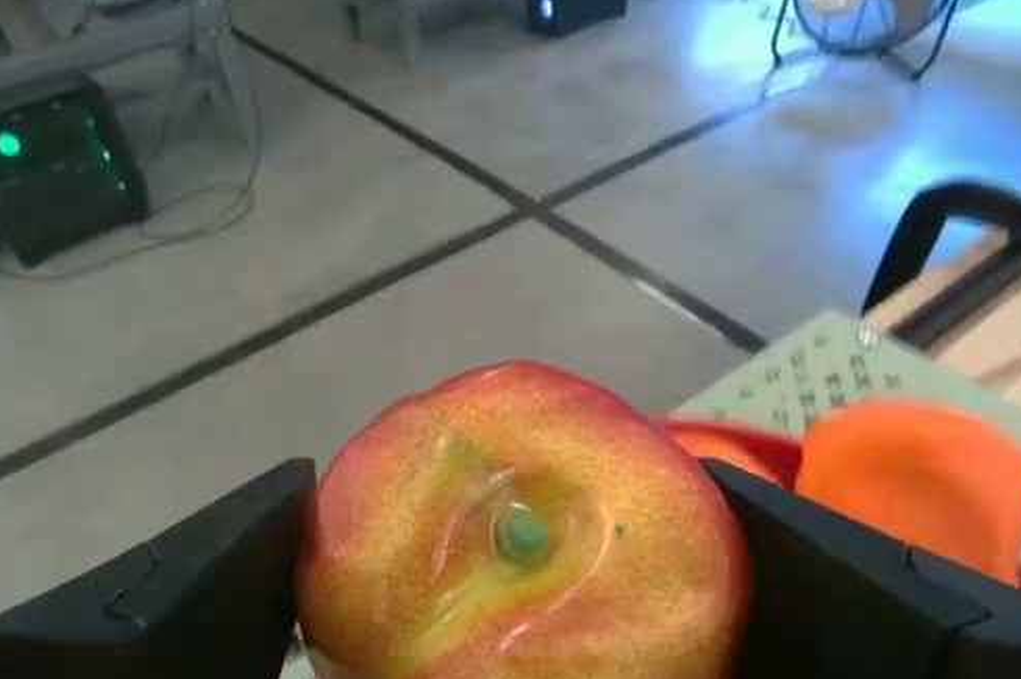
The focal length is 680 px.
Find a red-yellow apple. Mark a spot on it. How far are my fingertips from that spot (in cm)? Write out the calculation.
Where the fingertips would meet: at (515, 490), depth ~ 11.0 cm
Red-yellow apple: at (524, 561), depth ~ 8.0 cm
Forward = object depth - fingertip depth = 8.0 - 11.0 = -3.0 cm
Right of the fingertips ~ -0.2 cm
Down from the fingertips ~ 0.3 cm
Distance = sqrt(forward**2 + right**2 + down**2) = sqrt((-3.0)**2 + (-0.2)**2 + 0.3**2) = 3.0 cm
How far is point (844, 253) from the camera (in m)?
2.006
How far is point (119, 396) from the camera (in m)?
1.898
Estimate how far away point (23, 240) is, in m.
2.449
